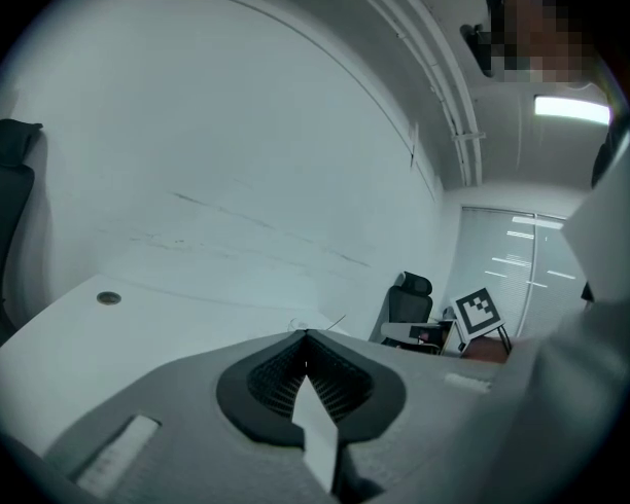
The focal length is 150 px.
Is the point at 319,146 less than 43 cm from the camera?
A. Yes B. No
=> B. No
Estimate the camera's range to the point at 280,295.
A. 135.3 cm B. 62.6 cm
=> B. 62.6 cm
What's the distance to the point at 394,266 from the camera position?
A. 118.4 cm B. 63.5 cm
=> A. 118.4 cm
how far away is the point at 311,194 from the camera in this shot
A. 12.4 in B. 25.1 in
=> B. 25.1 in
